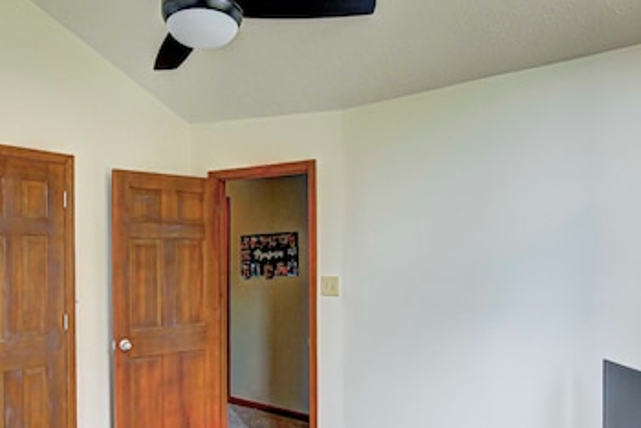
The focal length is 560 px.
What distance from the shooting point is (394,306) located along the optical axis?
3093mm

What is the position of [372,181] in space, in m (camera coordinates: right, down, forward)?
(0.29, -0.17, 3.23)

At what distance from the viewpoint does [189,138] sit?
393cm

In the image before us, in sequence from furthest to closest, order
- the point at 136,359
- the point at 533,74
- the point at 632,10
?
the point at 136,359 → the point at 533,74 → the point at 632,10

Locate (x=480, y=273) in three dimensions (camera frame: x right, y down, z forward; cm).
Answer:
(80, 31, 281)

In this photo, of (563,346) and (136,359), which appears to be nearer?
(563,346)

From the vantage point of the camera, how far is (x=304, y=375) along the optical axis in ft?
15.5

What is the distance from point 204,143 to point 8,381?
6.33ft

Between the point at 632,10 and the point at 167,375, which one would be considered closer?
the point at 632,10

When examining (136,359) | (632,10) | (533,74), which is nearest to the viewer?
(632,10)

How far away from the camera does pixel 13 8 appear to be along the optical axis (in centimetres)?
302

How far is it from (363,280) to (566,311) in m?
1.10

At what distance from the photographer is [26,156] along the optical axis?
2.97 meters

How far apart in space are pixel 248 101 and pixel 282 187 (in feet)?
4.94

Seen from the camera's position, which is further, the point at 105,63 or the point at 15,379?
the point at 105,63

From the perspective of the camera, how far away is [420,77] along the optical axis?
9.72 feet

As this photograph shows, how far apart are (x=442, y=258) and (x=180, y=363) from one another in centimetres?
182

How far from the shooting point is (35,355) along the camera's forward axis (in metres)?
2.92

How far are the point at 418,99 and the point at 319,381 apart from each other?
5.75 feet

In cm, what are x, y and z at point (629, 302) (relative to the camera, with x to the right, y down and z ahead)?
(131, 39, 242)

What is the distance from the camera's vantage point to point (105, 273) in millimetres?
3321

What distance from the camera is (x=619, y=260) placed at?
2.45 meters

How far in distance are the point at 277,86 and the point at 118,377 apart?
197cm
